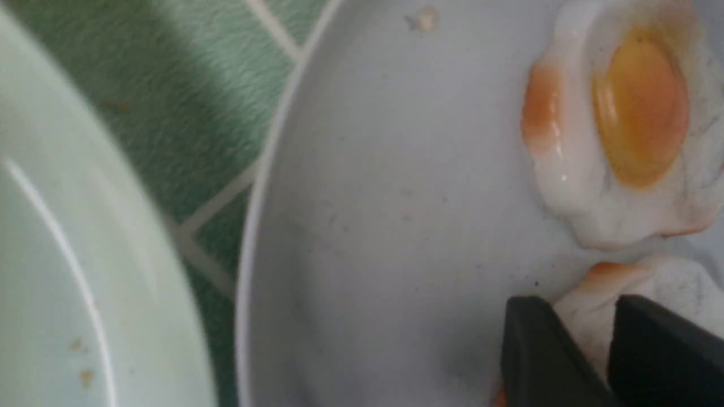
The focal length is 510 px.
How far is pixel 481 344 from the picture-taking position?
0.380 feet

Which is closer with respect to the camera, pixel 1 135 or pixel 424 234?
pixel 1 135

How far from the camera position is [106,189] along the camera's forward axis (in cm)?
6.9

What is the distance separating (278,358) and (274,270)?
1.4 cm

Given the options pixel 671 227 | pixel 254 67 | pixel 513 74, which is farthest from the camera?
pixel 671 227

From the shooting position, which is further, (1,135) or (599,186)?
(599,186)

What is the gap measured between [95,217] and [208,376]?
0.027 meters

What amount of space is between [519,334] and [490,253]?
25 mm

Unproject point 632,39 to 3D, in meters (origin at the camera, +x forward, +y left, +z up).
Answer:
(0.128, -0.064, 0.043)

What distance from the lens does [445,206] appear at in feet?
0.364

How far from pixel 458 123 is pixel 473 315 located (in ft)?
0.141

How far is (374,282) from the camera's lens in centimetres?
10.3

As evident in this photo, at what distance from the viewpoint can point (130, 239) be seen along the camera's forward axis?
0.071 m

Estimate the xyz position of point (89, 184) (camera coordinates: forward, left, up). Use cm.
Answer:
(7.0, 3.8, 0.4)

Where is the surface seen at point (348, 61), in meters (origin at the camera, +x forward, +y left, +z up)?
(0.096, 0.005, 0.028)

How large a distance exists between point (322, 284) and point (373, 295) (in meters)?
0.013

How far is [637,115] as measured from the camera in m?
0.128

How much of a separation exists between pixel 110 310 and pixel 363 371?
4.8 centimetres

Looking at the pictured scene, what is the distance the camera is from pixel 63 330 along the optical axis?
7.8cm

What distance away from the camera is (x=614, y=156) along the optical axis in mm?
126

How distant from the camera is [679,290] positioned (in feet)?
0.422

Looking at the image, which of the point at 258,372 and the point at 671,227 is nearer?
the point at 258,372

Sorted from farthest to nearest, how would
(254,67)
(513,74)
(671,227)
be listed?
(671,227), (513,74), (254,67)
